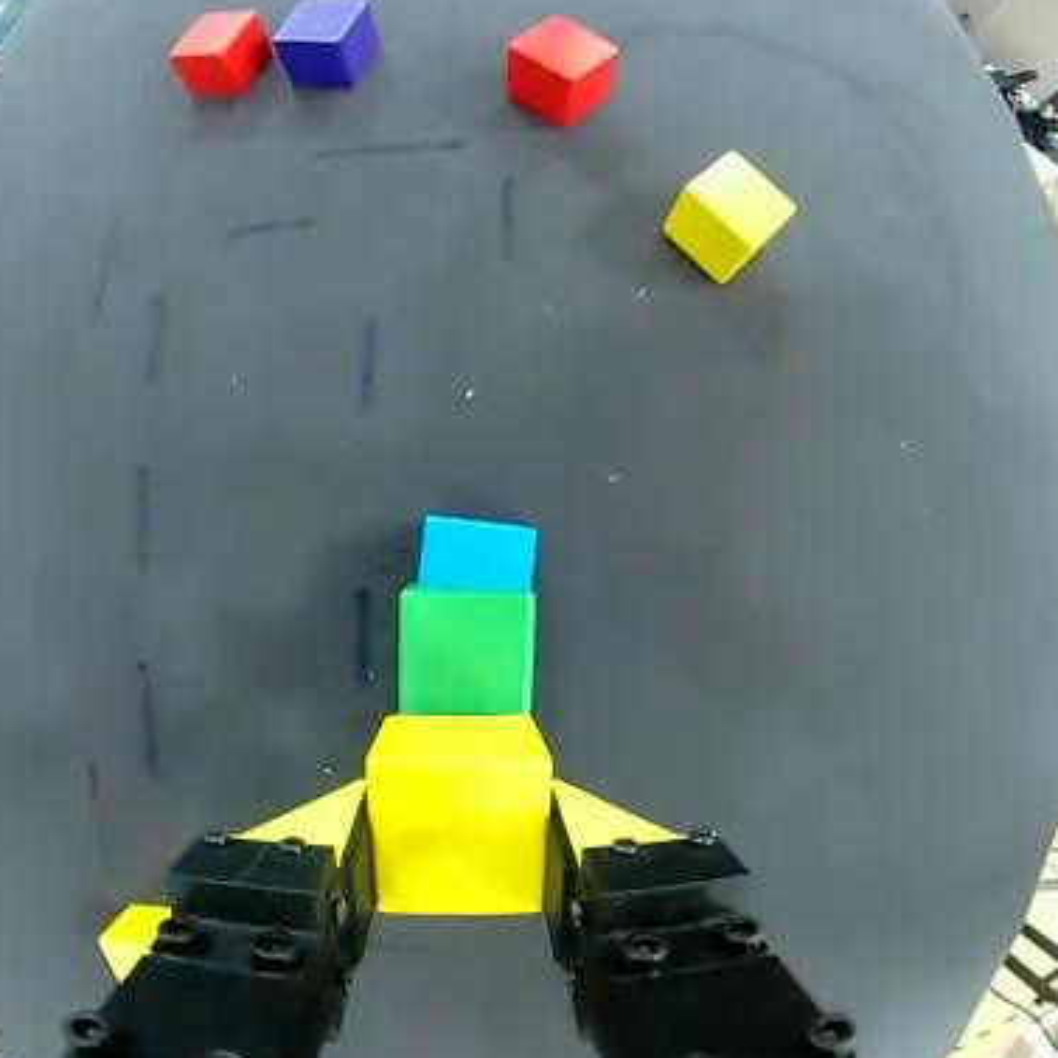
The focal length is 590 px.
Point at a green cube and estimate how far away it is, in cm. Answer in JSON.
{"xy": [464, 638], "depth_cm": 12.6}
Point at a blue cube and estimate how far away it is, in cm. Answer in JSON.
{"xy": [470, 554], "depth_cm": 15.7}
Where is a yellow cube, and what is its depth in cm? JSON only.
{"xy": [731, 209], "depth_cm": 14.7}
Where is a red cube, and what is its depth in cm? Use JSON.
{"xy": [557, 63], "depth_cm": 14.8}
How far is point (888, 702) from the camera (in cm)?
17.9
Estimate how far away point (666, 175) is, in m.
0.178
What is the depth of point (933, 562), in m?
0.176
